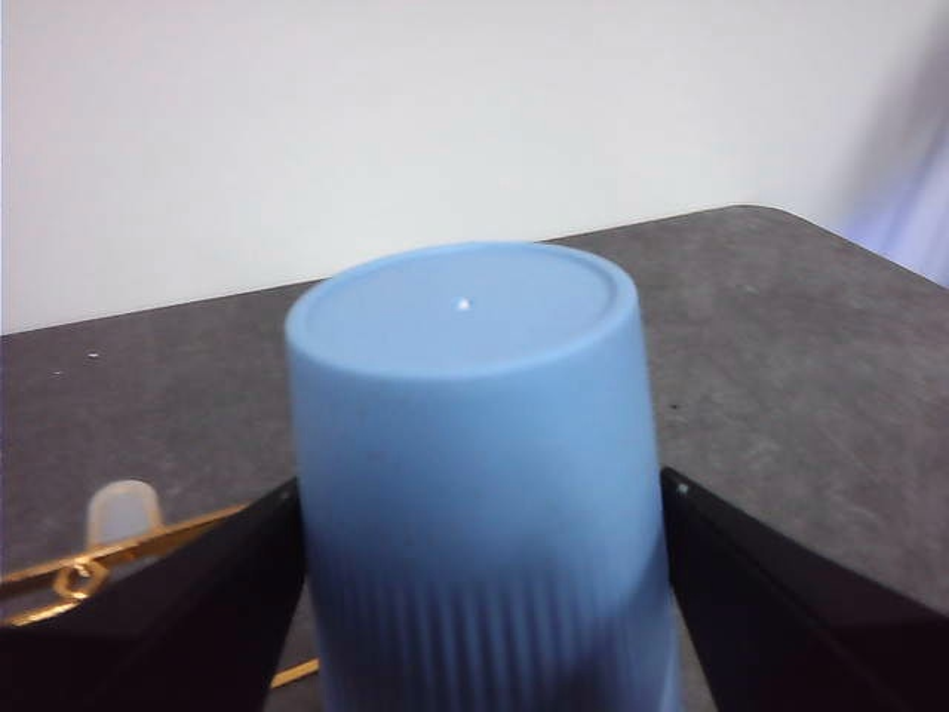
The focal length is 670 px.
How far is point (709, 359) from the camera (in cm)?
57.6
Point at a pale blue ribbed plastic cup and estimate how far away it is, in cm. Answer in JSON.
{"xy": [472, 414], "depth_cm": 8.7}
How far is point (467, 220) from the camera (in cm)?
64.8
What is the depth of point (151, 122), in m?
0.496
